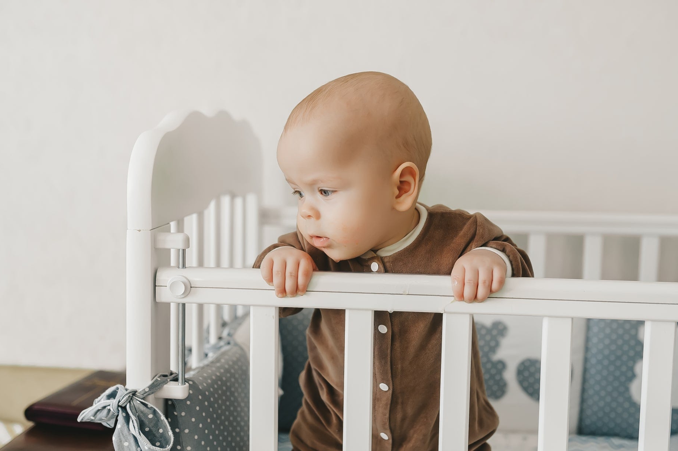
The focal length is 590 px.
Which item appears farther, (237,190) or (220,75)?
(220,75)

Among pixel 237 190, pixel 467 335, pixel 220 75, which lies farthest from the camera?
pixel 220 75

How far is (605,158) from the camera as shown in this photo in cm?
131

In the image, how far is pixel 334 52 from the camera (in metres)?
1.33

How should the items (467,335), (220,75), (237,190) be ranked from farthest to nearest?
(220,75) > (237,190) > (467,335)

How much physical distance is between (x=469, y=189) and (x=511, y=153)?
0.40 feet

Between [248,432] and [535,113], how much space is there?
2.97 feet

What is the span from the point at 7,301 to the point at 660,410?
4.98ft

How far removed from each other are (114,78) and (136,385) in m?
0.95

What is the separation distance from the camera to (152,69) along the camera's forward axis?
1.39 metres

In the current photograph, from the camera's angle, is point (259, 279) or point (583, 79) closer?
point (259, 279)

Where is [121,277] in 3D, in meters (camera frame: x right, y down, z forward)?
(-0.55, 0.13, 1.49)

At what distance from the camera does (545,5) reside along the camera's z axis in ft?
4.18

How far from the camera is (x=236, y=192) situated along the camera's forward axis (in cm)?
114

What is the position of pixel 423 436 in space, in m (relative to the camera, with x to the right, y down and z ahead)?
(0.12, 0.29, 0.80)

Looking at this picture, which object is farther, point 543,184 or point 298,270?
point 543,184

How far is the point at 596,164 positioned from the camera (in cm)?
131

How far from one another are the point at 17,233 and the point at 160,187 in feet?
3.28

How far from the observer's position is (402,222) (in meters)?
0.76

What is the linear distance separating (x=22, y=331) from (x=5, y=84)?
637 millimetres

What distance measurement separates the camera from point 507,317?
1.19 metres

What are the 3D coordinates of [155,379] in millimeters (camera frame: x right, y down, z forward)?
(-218, 183, 698)

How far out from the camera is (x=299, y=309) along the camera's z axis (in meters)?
0.70
